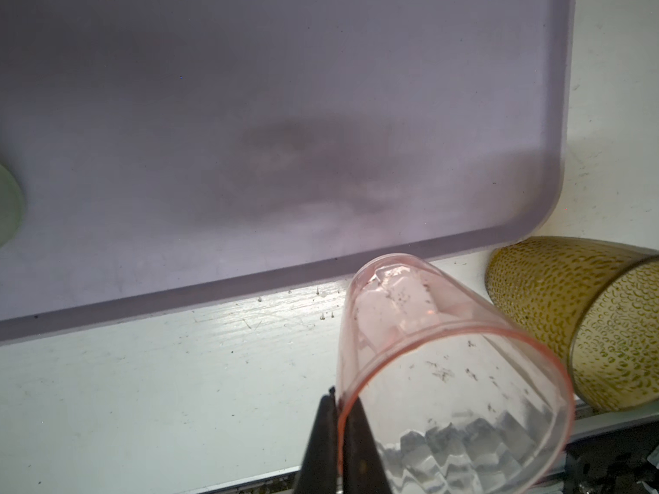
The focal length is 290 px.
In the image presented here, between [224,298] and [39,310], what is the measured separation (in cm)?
10.3

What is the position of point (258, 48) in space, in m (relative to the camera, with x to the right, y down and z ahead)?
(-0.035, -0.092, 0.145)

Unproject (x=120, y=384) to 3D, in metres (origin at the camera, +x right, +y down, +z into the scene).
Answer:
(-0.132, 0.081, 0.189)

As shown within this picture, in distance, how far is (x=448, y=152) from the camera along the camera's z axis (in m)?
0.17

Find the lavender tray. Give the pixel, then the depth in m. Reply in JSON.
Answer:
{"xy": [239, 125], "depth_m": 0.153}

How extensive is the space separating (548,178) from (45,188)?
27.9cm

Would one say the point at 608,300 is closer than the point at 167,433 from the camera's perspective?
Yes

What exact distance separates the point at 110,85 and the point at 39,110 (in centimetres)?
3.5

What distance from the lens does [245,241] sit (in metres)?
0.17

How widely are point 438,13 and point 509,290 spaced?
0.14m

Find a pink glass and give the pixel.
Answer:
(441, 349)

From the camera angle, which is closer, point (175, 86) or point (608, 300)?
point (175, 86)

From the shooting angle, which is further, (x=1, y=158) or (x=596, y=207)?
(x=596, y=207)

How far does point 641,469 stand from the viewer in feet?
0.84

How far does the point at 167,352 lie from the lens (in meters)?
0.19

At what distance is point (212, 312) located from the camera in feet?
0.60

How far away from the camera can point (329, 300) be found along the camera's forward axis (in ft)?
0.62

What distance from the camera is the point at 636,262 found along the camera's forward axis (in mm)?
114

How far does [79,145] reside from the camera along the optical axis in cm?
14.8
